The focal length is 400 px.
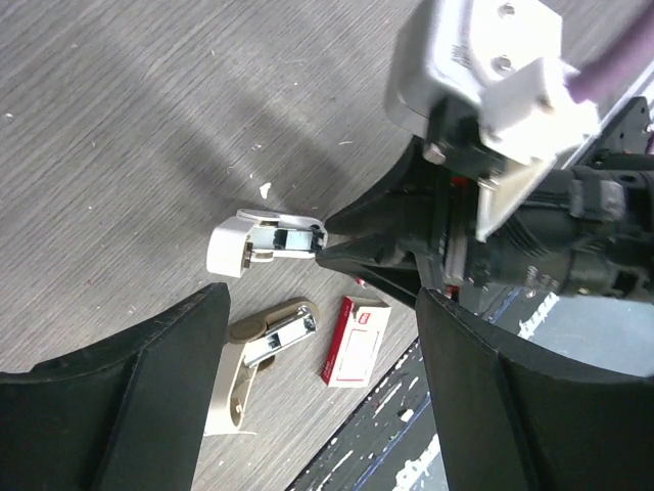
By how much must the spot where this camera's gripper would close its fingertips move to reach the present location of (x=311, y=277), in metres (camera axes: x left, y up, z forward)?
(0.009, -0.005, 0.136)

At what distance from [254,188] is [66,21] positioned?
0.122 meters

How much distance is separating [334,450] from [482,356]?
29.2 cm

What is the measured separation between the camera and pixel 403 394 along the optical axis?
36.1 cm

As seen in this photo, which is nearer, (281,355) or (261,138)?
(261,138)

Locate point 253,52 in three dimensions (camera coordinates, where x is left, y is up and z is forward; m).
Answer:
(0.042, 0.112, 0.230)

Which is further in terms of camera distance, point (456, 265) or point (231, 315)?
point (231, 315)

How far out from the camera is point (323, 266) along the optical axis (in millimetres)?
260

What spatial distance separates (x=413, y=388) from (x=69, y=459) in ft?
1.112

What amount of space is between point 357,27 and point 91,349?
0.808 feet

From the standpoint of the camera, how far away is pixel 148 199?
0.730ft

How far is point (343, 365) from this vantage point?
29.9 centimetres

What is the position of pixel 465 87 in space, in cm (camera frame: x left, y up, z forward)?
(-3.5, 4.0, 10.0)

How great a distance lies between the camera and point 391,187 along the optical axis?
20.7cm

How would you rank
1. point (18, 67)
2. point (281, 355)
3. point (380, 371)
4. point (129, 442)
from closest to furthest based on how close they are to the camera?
point (129, 442) → point (18, 67) → point (281, 355) → point (380, 371)

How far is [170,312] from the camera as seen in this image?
0.111 meters

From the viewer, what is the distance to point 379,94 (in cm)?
27.6

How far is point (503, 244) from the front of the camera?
0.552 feet

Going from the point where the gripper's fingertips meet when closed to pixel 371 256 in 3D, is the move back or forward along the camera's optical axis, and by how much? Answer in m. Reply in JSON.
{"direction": "forward", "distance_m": 0.055}

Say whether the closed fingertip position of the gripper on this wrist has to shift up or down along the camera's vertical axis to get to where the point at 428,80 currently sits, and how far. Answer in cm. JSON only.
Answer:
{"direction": "up", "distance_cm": 6.0}

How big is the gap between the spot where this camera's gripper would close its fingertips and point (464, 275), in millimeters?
54

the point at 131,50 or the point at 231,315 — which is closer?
the point at 131,50

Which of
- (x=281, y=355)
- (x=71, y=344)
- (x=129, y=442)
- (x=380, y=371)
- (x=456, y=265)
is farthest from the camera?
(x=380, y=371)

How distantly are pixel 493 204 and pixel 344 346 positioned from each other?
0.611 ft

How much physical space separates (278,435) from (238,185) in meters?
0.192

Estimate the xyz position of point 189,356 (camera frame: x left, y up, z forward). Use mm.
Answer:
(37, -30, 108)

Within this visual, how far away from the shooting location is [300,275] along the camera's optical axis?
0.281 meters
